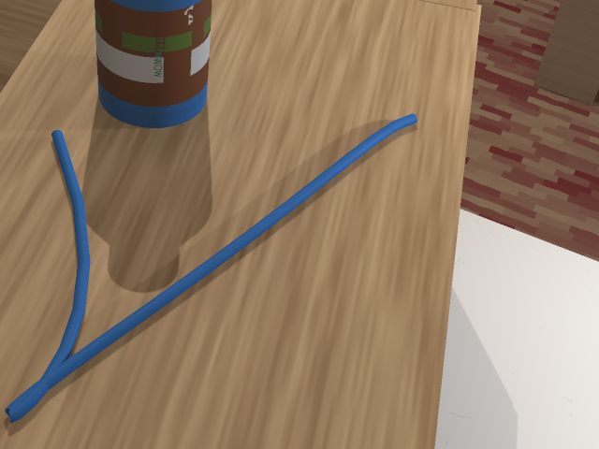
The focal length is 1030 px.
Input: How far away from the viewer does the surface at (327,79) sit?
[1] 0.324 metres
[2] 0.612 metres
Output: [2]
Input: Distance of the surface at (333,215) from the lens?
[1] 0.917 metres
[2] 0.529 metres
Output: [2]
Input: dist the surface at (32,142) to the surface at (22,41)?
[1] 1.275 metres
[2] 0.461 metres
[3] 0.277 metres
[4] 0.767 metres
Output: [3]
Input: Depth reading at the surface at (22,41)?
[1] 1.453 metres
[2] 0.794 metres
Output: [2]
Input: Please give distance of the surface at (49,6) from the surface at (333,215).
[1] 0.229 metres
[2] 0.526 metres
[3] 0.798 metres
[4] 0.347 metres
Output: [4]
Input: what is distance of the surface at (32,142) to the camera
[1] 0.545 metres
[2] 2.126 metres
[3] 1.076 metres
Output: [1]
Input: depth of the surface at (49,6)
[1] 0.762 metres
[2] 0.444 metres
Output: [1]
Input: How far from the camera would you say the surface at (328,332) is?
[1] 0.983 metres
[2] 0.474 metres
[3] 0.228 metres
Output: [2]
